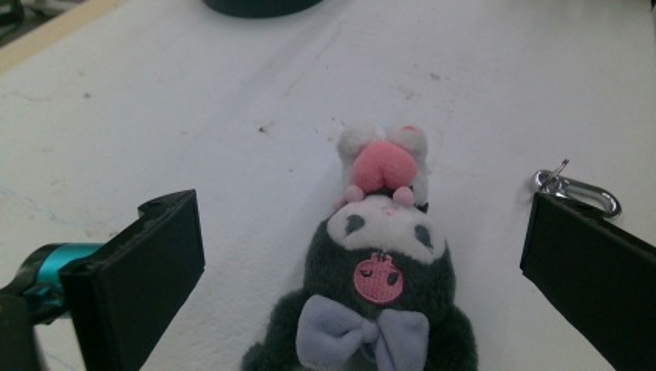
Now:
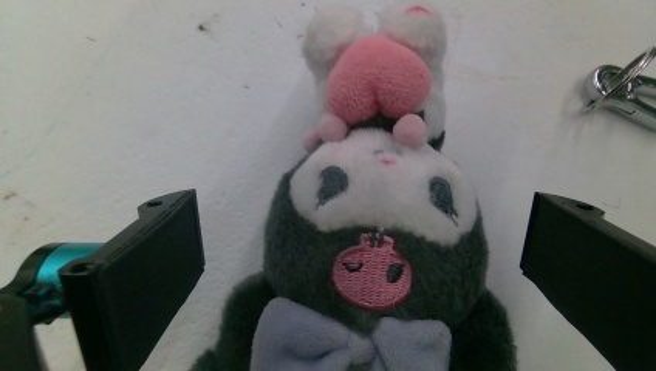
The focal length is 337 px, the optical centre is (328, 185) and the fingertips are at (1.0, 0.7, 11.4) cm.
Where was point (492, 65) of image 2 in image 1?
[465, 166]
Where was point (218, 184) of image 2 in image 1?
[266, 236]
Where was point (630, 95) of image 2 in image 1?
[561, 190]
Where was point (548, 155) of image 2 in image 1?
[507, 229]
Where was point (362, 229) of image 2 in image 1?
[373, 249]
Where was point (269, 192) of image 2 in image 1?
[303, 243]
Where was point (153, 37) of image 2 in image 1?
[227, 134]
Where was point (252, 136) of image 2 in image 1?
[293, 204]
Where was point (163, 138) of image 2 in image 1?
[227, 201]
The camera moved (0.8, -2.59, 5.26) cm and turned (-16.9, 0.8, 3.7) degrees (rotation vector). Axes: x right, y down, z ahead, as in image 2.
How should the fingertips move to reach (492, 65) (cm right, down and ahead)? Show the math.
Same point in image 1: (465, 166)
Lens distortion: small
Without the rotation = (465, 166) rotated by (16.9, -0.8, -3.7) degrees = (464, 52)
Disparity in x = 464 − 492 = -28 px
Pixels from centre = 464 − 328 = 136 px
Depth = (focal length × move right − pixels from centre × move ahead) ÷ disparity = (337 × 0.8 − 136 × 5.26) ÷ (-28) = (269.6 − 715.36) ÷ (-28) = -445.76 ÷ (-28) = 15.9 cm
Right of the camera = (x − centre x) × depth ÷ focal length = (492 − 328) × 15.9 ÷ 337 = 7.7 cm
Down from the camera = (y − centre y) × depth ÷ focal length = (65 − 185) × 15.9 ÷ 337 = -5.7 cm
Offset = (right, down, depth) − fingertips = (7.7, -5.7, 15.9) − (1.0, 0.7, 11.4) = (6.7, -6.4, 4.5) cm
If I closed now, would that point be between the fingertips? no
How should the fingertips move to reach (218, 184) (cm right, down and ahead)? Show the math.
Same point in image 1: (266, 236)
Lens distortion: small
Without the rotation = (266, 236) rotated by (16.9, -0.8, -3.7) degrees = (261, 140)
Disparity in y = 140 − 184 = -44 px
Pixels from centre = 140 − 185 = -45 px
Depth = (focal length × move down − pixels from centre × move ahead) ÷ disparity = (337 × (-2.59) − (-45) × 5.26) ÷ (-44) = (-872.83 − (-236.7)) ÷ (-44) = -636.13 ÷ (-44) = 14.5 cm
Right of the camera = (x − centre x) × depth ÷ focal length = (218 − 328) × 14.5 ÷ 337 = -4.7 cm
Down from the camera = (y − centre y) × depth ÷ focal length = (184 − 185) × 14.5 ÷ 337 = 0.0 cm
Offset = (right, down, depth) − fingertips = (-4.7, 0.0, 14.5) − (1.0, 0.7, 11.4) = (-5.7, -0.7, 3.1) cm
If I closed now, would that point be between the fingertips? no
